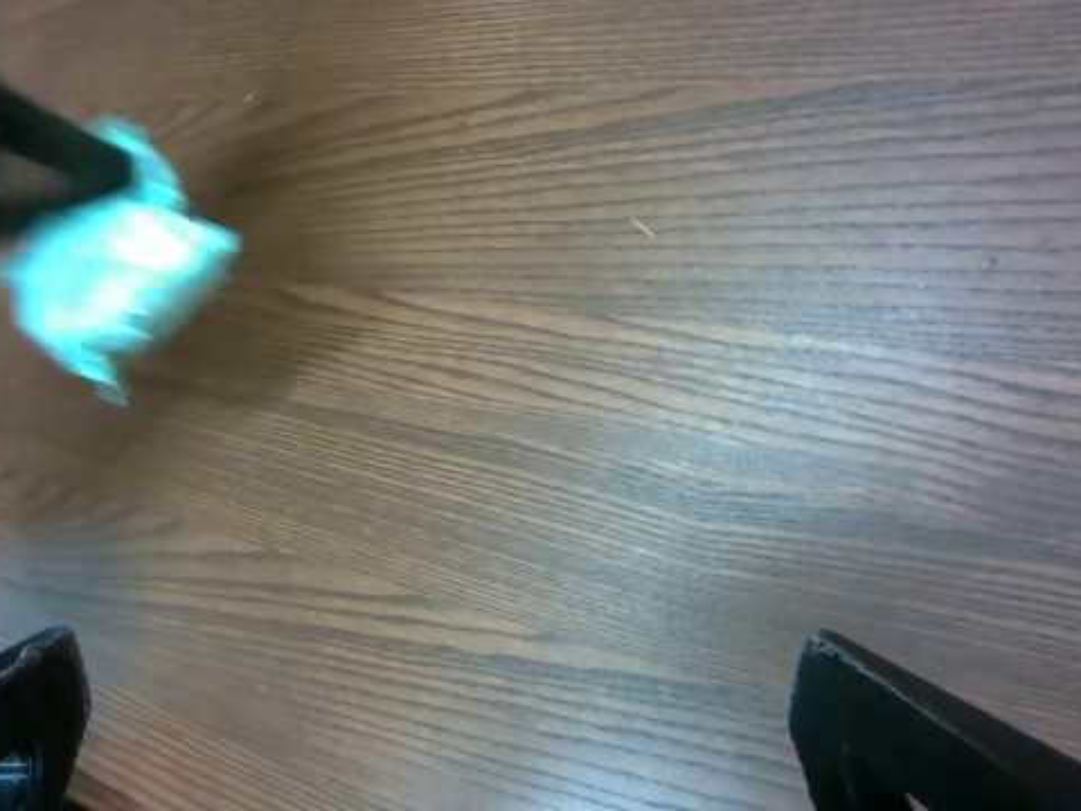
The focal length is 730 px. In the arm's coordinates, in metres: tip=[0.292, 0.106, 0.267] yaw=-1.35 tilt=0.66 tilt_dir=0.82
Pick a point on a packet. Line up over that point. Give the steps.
Packet: pixel (118, 266)
Where the gripper would land: (672, 530)
Error right in the picture ≈ -0.201 m
Error up in the picture ≈ 0.111 m
Picture right, in the arm's axes = (cos(yaw), sin(yaw)) = (cos(-1.35), sin(-1.35)) = (0.219, -0.976)
Picture up, in the arm's axes = (-sin(yaw), cos(yaw)) = (0.976, 0.219)
Move = error right × picture right + error up × picture up = -0.201 × (0.219, -0.976) + 0.111 × (0.976, 0.219) = (0.064, 0.220) m
Goal = tip + move = (0.292, 0.106) + (0.064, 0.220) = (0.356, 0.326) m
Length of the move = √(0.064² + 0.220²) = 0.229 m
Already lined up (within 0.02 m)? 0.229 ≥ 0.02, so no
